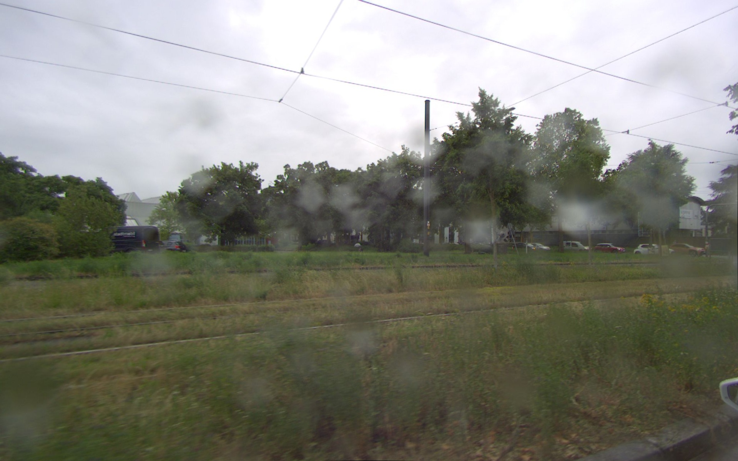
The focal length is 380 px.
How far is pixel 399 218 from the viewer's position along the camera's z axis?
211ft

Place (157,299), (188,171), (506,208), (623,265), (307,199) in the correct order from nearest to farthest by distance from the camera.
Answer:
(157,299)
(623,265)
(506,208)
(307,199)
(188,171)

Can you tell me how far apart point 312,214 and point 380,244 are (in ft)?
25.7

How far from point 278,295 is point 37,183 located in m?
44.5

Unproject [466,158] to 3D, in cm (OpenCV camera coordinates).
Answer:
(409, -311, 1633)

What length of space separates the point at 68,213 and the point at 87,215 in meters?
1.00

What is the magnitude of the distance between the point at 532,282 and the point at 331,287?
6939mm

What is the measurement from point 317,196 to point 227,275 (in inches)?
1065

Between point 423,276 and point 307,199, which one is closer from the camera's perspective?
point 423,276

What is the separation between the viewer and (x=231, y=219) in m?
39.3

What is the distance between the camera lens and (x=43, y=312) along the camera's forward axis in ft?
25.6

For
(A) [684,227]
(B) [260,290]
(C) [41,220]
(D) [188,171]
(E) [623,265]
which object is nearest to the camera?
(B) [260,290]

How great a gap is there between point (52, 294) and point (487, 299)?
993cm

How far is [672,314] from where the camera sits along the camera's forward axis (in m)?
5.04

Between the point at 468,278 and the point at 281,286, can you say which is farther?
the point at 468,278

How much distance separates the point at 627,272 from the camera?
16386 millimetres

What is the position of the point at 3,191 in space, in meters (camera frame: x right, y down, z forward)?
(-21.02, -2.32, 21.60)

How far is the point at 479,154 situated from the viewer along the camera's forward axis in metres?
16.8

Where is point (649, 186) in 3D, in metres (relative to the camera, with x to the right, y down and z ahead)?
(15.02, -2.46, 20.44)

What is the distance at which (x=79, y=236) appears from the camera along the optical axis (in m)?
19.9

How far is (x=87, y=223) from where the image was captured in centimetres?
2075

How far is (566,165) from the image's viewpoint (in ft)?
58.5
